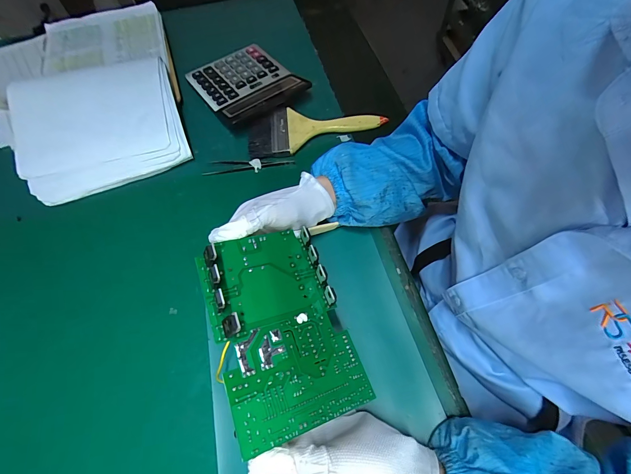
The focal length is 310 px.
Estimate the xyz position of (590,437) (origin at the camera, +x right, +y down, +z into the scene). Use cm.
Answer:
(31.8, 23.2, 36.3)

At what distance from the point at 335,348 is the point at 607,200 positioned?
219mm

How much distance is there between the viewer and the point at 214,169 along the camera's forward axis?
456mm

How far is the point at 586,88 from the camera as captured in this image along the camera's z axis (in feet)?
0.649

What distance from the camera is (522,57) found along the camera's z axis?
0.717 feet

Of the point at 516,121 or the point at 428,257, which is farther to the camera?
the point at 428,257

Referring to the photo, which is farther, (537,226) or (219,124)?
(219,124)

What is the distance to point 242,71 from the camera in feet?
1.750

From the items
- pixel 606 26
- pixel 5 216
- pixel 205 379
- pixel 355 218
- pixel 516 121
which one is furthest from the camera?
pixel 5 216

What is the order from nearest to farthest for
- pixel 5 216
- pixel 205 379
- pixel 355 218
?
1. pixel 205 379
2. pixel 355 218
3. pixel 5 216

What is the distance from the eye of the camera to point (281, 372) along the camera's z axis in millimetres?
260

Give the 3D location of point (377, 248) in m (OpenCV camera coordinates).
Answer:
(0.077, 0.014, 0.390)

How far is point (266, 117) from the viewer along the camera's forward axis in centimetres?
48.3

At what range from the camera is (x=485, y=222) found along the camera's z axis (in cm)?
28.2

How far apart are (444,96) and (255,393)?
352 mm

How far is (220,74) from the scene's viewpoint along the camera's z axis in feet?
1.748

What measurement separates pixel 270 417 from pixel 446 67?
1929mm

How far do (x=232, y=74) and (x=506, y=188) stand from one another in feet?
1.551

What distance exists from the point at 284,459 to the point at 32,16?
1.136 meters

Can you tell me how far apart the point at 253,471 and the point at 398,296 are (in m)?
0.218

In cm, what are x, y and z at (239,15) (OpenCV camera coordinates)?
(-16.4, -47.8, 67.7)

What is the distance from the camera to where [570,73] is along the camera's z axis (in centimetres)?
20.5

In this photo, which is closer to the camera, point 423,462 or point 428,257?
point 423,462
